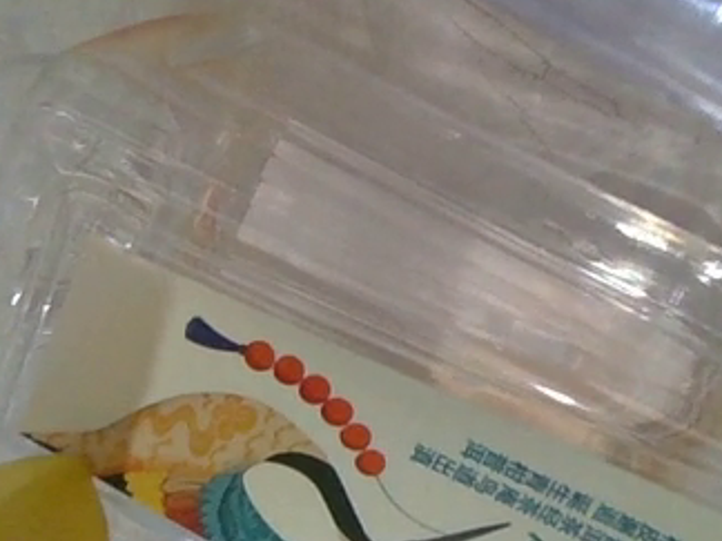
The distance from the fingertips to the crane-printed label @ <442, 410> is 1.7 cm.
